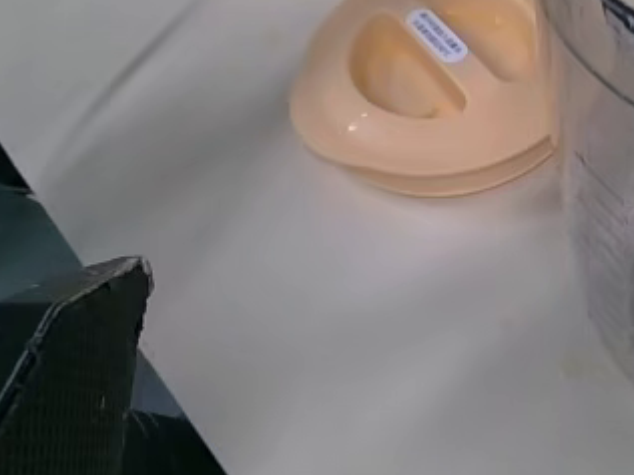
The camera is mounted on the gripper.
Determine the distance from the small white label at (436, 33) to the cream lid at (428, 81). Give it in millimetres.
23mm

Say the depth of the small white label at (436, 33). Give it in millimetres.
332mm

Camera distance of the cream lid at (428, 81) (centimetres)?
32.6cm

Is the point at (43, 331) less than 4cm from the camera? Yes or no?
no

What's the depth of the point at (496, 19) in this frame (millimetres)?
337mm

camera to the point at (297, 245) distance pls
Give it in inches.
12.8in

